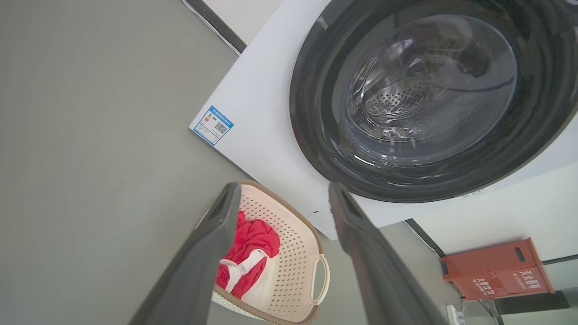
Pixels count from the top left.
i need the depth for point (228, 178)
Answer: 26.5 in
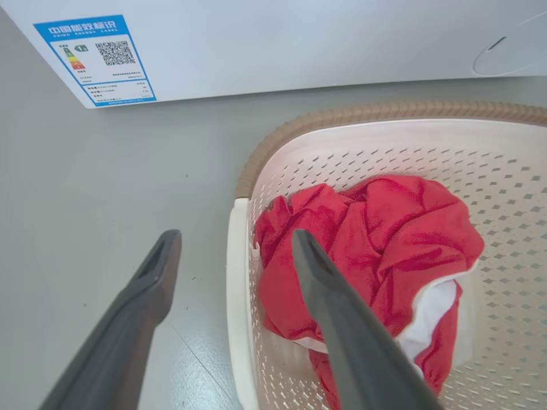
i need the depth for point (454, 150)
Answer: 10.3 in
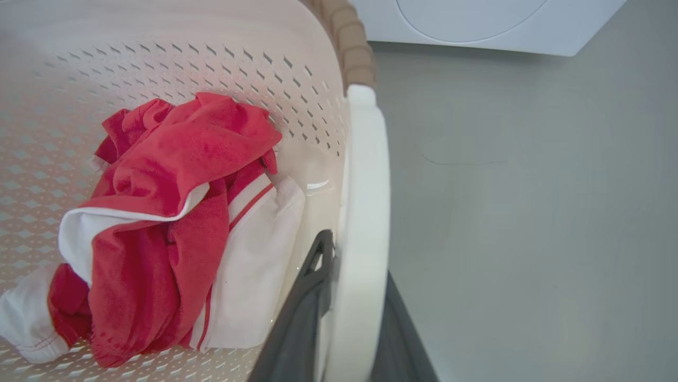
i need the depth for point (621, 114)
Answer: 9.2 in
